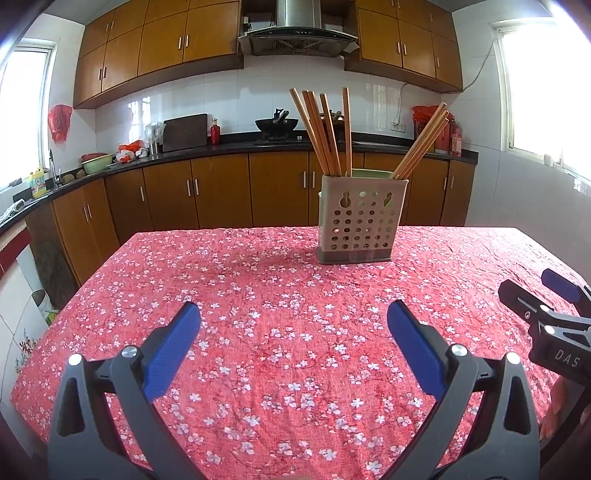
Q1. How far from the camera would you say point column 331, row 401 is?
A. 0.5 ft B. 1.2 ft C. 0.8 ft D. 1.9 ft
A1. A

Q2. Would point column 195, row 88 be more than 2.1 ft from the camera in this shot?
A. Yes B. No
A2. A

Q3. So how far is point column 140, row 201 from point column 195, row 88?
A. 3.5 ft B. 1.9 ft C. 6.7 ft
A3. A

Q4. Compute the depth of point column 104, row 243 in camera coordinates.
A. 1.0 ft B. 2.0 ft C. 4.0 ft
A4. C

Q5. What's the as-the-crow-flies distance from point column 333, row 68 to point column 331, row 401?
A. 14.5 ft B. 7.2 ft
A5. B

